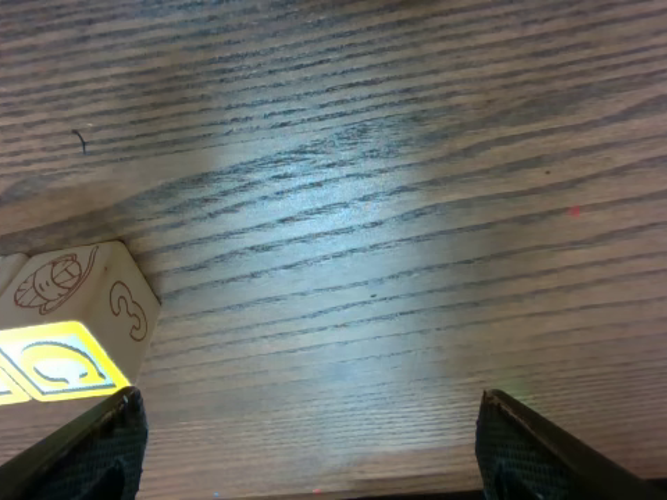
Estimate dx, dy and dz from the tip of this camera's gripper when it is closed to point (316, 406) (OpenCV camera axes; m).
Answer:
(-0.002, 0.028, 0.087)

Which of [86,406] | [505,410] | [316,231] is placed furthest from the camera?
[86,406]

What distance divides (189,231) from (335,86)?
0.056m

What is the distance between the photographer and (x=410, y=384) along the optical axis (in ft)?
0.569

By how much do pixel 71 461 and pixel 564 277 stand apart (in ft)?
0.443

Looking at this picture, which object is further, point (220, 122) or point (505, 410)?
point (220, 122)

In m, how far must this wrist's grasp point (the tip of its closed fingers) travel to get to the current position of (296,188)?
0.055

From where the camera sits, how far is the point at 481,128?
0.354 feet

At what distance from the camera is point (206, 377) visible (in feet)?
0.547

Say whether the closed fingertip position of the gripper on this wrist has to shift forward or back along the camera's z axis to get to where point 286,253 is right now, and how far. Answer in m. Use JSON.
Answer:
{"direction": "forward", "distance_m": 0.035}

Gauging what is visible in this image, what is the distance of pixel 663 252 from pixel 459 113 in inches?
3.15

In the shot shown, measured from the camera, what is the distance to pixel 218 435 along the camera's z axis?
7.62 inches

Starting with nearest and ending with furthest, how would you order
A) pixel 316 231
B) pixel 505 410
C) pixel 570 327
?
pixel 505 410 → pixel 316 231 → pixel 570 327

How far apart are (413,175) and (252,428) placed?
0.437 ft

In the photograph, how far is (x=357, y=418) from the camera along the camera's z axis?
0.188m

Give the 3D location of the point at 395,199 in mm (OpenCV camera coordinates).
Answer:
(16, -13, 120)

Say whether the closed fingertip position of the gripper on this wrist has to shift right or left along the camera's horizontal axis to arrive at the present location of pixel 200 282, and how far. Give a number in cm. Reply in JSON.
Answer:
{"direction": "left", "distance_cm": 3.5}

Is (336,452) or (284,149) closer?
(284,149)

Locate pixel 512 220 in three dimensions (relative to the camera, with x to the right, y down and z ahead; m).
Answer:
(0.049, -0.008, 0.126)

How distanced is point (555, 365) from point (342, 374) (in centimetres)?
7.8

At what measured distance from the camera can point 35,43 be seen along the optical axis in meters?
0.091

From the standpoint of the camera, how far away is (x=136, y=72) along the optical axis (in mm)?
96

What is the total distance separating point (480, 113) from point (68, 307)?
10.8cm

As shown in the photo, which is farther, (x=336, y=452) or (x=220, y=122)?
(x=336, y=452)

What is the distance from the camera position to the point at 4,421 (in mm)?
182

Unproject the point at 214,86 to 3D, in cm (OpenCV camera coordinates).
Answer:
(-2.6, -3.6, 9.8)

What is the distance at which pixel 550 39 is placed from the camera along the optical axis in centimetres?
9.6
